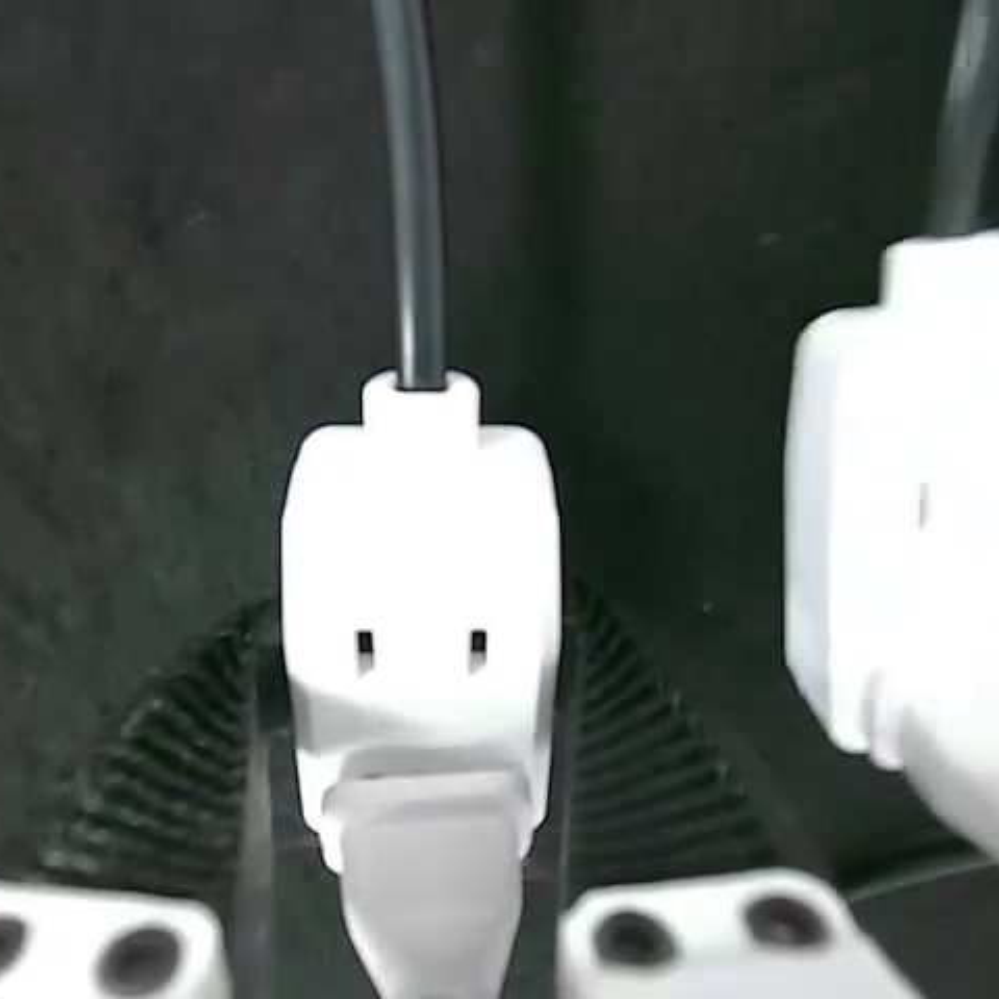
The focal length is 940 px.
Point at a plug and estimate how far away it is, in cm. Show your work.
Location: (958, 438)
Endpoints: (951, 686), (959, 239)
Span in pixels = √((959 - 951)² + (686 - 239)²) = 447 px
Physical span ≈ 4.6 cm
Distance from the camera = focal length · physical span / span in pixels = 940 · 4.6 / 447 = 9.7 cm
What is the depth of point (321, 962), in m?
0.145
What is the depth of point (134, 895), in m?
0.079
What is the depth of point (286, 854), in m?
0.138
